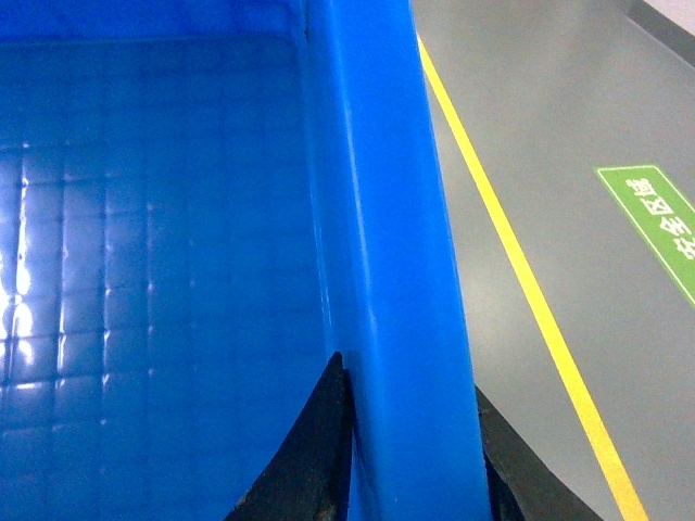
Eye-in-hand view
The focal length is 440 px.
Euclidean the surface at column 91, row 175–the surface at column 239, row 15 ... 4.6 inches
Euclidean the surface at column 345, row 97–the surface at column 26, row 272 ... 8.7 inches
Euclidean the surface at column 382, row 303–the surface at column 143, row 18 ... 9.8 inches
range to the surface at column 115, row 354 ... 8.3 inches
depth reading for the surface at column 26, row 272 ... 8.6 inches
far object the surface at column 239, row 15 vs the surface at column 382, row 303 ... The surface at column 239, row 15
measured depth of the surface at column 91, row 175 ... 9.1 inches
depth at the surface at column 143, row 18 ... 9.2 inches
